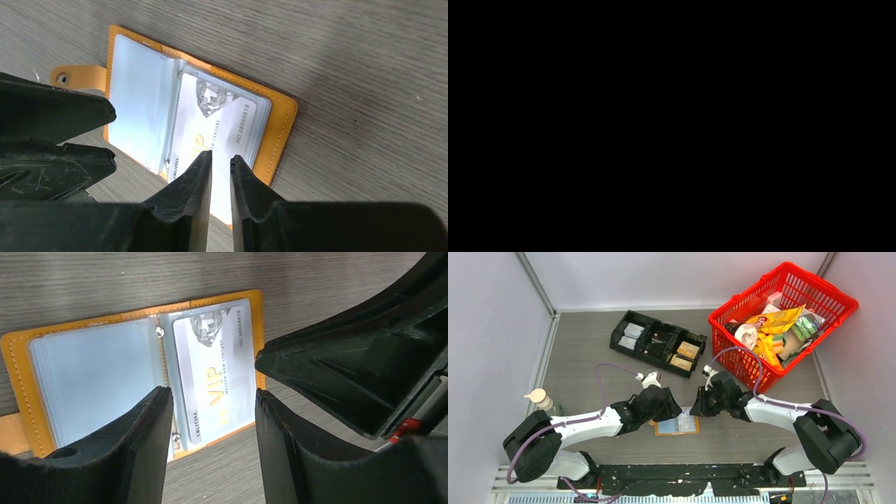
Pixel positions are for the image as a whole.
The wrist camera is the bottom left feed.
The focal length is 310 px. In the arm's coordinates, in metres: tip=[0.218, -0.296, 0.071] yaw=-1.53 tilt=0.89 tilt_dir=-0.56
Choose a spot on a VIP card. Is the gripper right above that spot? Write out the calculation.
VIP card: pixel (213, 368)
Going straight down, the gripper lands at: (166, 376)
Error right in the picture ≈ 0.033 m
Error up in the picture ≈ 0.001 m
Picture right, in the arm's axes = (cos(yaw), sin(yaw)) = (cos(-1.53), sin(-1.53)) = (0.041, -0.999)
Picture up, in the arm's axes = (-sin(yaw), cos(yaw)) = (0.999, 0.041)
Move = error right · picture right + error up · picture up = 0.033 · (0.041, -0.999) + 0.001 · (0.999, 0.041) = (0.002, -0.033) m
New position = tip + move = (0.218, -0.296) + (0.002, -0.033) = (0.220, -0.329) m
Length of the move = √(0.002² + (-0.033)²) = 0.033 m
Lined up (within 0.02 m)? 0.033 ≥ 0.02, so no
